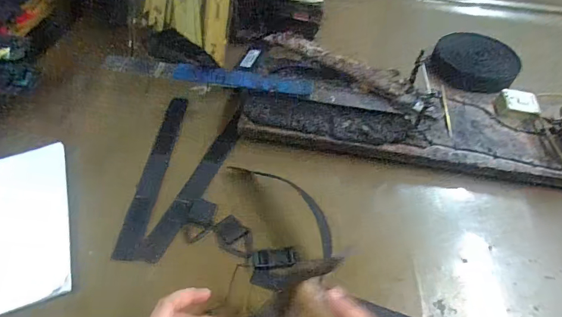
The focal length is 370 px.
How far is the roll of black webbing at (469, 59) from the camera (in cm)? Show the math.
Opposite edges: (432, 51), (518, 74)
Actual span ~ 15.4 cm
Span in the image = sqrt((518 - 432)**2 + (74 - 51)**2) = 89 px
Distance = focal length * actual span / span in the image = 370 * 15.4 / 89 = 64.0 cm
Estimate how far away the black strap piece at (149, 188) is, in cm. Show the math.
Opposite edges: (180, 97), (122, 260)
Actual span ~ 22.4 cm
Span in the image = sqrt((180 - 122)**2 + (260 - 97)**2) = 173 px
Distance = focal length * actual span / span in the image = 370 * 22.4 / 173 = 47.9 cm
